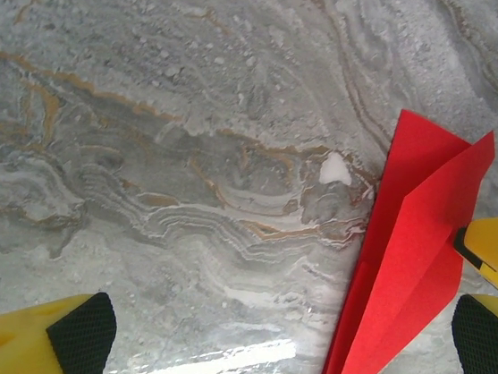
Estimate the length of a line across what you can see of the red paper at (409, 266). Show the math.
Real size ~ 15.8 cm
Endpoints: (377, 373), (449, 133)
Size in the image = sqrt((449 - 377)**2 + (373 - 133)**2) = 251 px
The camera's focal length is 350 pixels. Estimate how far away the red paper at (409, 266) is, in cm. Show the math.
Depth = focal length * real size / size in the image = 350 * 15.8 / 251 = 22.0 cm
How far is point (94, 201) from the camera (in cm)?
13.7
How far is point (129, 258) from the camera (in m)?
0.143
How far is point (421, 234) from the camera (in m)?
0.214
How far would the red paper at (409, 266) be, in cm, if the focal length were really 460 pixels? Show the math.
Depth = focal length * real size / size in the image = 460 * 15.8 / 251 = 29.0 cm
